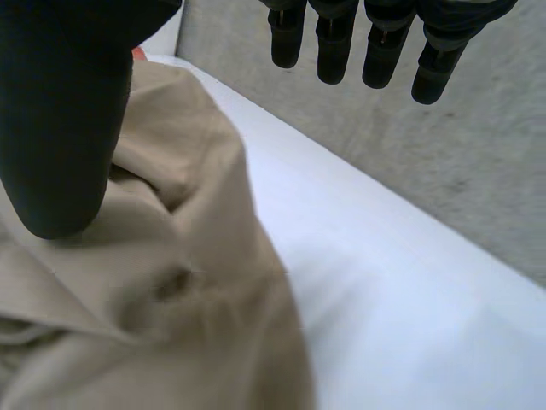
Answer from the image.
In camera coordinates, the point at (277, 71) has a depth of 75.6 cm.
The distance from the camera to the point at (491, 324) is 41.3 cm.
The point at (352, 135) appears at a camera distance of 68.4 cm.
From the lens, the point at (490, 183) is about 55.6 cm away.
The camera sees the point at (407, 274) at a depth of 44.9 cm.
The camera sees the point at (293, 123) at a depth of 76.1 cm.
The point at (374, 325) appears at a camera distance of 35.3 cm.
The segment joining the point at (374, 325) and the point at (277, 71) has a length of 59.3 cm.
